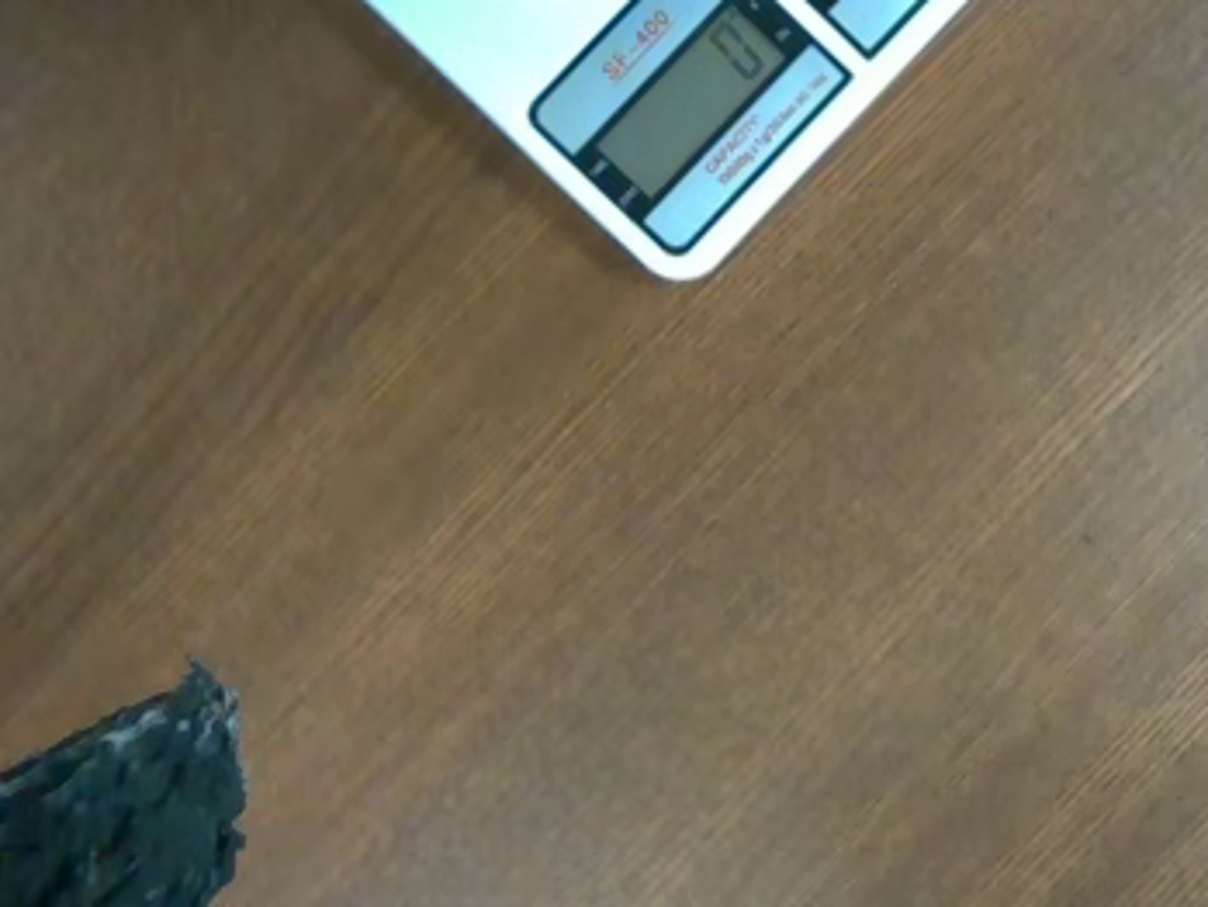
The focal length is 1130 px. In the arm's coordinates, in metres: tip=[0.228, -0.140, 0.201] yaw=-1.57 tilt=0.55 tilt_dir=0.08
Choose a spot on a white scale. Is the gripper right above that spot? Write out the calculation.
White scale: pixel (680, 39)
Where the gripper would land: (809, 562)
Offset right in the image ≈ -0.036 m
Offset up in the image ≈ 0.137 m
Image right, in the arm's axes = (cos(yaw), sin(yaw)) = (cos(-1.57), sin(-1.57)) = (0.001, -1.000)
Image up, in the arm's axes = (-sin(yaw), cos(yaw)) = (1.000, 0.001)
Move = offset right × image right + offset up × image up = -0.036 × (0.001, -1.000) + 0.137 × (1.000, 0.001) = (0.137, 0.036) m
Target = tip + move = (0.228, -0.140) + (0.137, 0.036) = (0.365, -0.104) m
Length of the move = √(0.137² + 0.036²) = 0.142 m
Lined up (within 0.02 m)? 0.142 ≥ 0.02, so no
